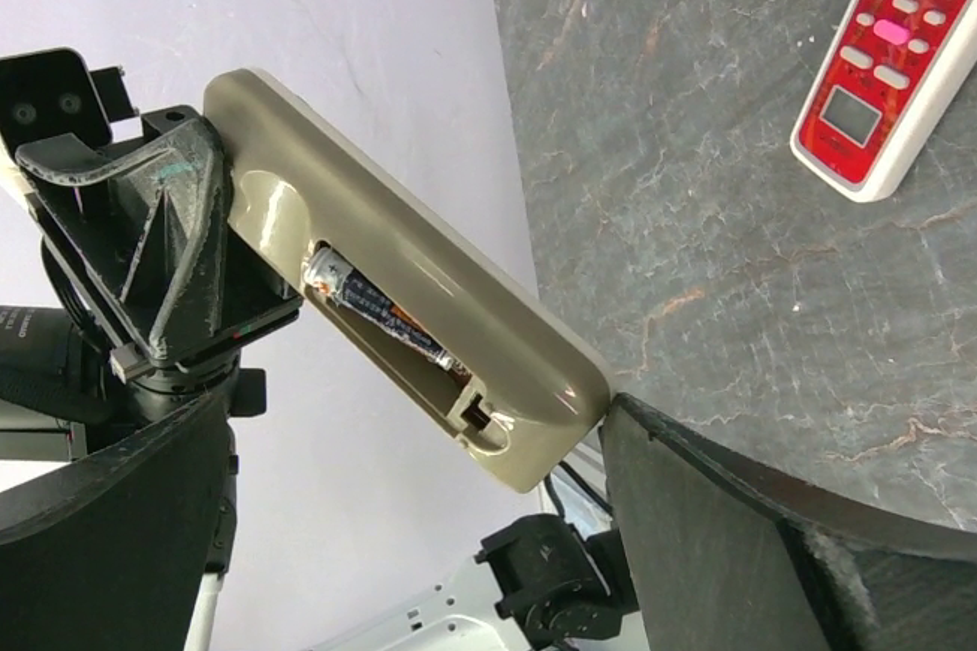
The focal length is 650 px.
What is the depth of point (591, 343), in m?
0.595
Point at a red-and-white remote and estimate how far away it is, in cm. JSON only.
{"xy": [920, 24], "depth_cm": 23.5}
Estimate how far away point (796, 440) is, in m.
0.363
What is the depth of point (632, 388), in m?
0.540
